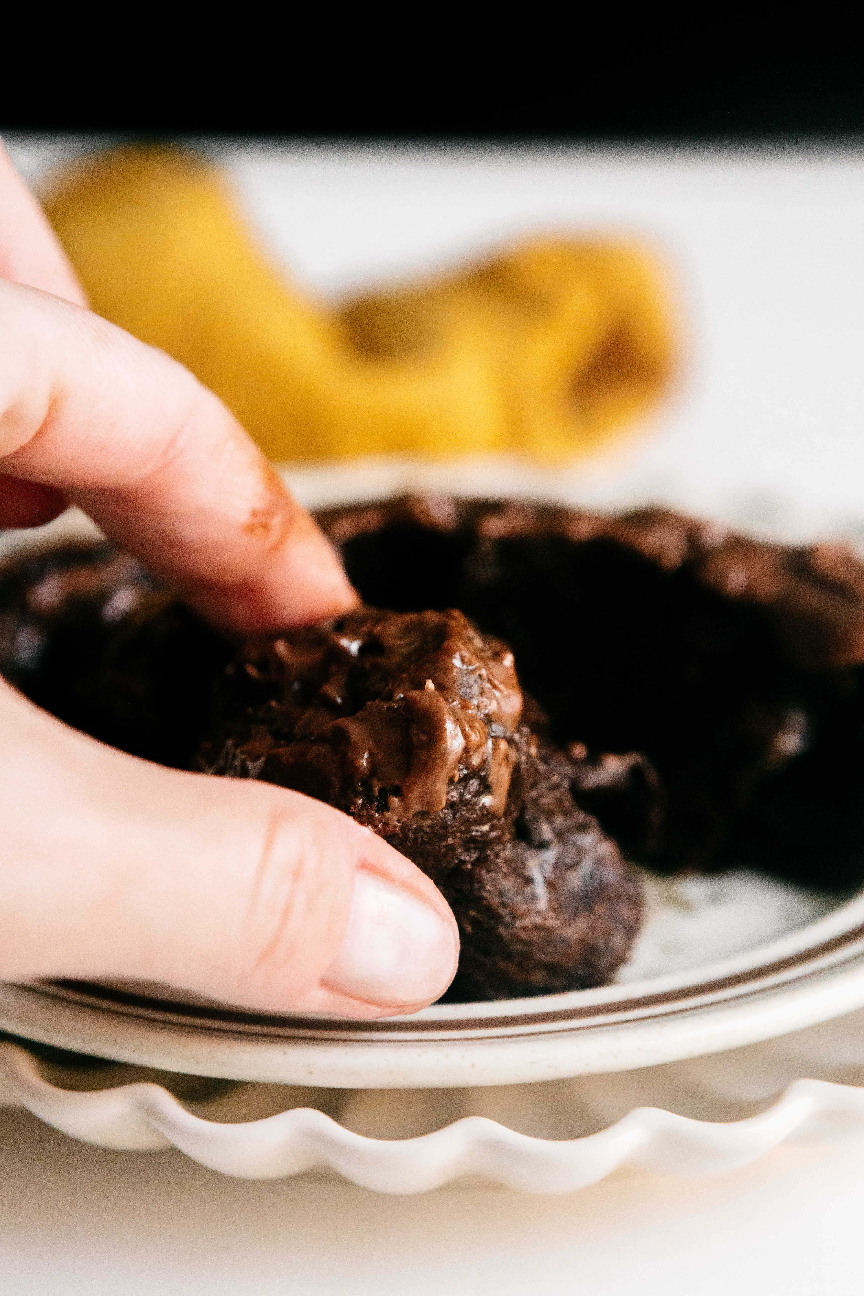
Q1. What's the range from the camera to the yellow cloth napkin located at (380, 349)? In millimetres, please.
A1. The camera is 392 mm from the yellow cloth napkin located at (380, 349).

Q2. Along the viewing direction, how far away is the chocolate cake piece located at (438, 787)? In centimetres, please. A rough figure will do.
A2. About 19 cm from the camera.

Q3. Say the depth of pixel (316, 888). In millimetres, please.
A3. Depth: 172 mm.

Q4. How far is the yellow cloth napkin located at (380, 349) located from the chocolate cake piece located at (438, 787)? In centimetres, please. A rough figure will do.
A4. Straight line: 22 cm.

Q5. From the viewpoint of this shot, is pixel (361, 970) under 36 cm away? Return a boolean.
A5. true

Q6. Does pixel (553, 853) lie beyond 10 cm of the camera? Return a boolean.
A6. true

